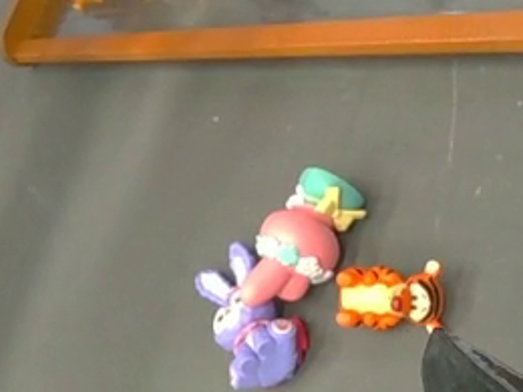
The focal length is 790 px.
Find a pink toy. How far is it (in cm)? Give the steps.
Position in the image: (298, 248)
Endpoints: (270, 300), (336, 178)
Size in the image = √((336 - 270)² + (300 - 178)²) = 139 px
True size ≈ 6.9 cm
Distance = focal length × true size / size in the image = 790 × 6.9 / 139 = 39.2 cm
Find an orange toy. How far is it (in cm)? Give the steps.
Position in the image: (379, 298)
Endpoints: (338, 295), (443, 295)
Size in the image = 443 - 338 = 105 px
True size ≈ 4.8 cm
Distance = focal length × true size / size in the image = 790 × 4.8 / 105 = 36.1 cm
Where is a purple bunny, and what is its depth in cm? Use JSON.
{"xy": [268, 342], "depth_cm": 38.5}
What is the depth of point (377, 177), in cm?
41.9
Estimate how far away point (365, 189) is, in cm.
42.1
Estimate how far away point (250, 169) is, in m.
0.480
